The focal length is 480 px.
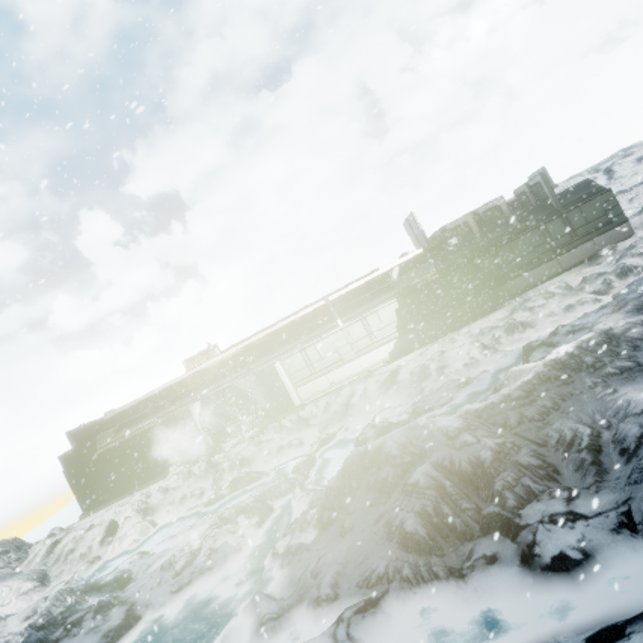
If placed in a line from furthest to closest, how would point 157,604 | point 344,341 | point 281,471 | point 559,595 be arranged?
point 344,341, point 281,471, point 157,604, point 559,595

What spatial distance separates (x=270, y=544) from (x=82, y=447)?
62.9 ft

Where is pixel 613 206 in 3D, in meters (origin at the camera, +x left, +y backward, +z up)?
(-13.79, -25.71, 5.43)

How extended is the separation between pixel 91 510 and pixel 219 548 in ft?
53.6

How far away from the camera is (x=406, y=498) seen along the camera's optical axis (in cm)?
918

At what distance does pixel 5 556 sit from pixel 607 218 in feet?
111

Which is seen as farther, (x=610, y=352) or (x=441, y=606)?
(x=610, y=352)

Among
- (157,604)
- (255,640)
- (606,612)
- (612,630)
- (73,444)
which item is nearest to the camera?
(612,630)

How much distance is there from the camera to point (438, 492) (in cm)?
879

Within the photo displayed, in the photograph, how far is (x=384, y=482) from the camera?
10.2 metres

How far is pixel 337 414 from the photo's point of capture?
2180 cm

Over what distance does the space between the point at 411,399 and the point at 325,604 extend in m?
12.2

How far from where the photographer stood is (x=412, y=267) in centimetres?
2790

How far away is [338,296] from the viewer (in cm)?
2865

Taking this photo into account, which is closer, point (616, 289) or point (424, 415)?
point (424, 415)

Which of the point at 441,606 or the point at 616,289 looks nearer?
the point at 441,606

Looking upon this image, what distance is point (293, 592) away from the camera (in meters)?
9.15

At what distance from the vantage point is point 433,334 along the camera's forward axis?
25755 millimetres

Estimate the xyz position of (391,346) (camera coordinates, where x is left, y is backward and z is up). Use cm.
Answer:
(-348, -2576, -138)

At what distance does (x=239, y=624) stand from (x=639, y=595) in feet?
22.2

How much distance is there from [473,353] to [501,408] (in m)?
10.2

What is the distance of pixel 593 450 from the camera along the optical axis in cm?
847

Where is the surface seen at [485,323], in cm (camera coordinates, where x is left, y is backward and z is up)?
(-764, -2441, -21)
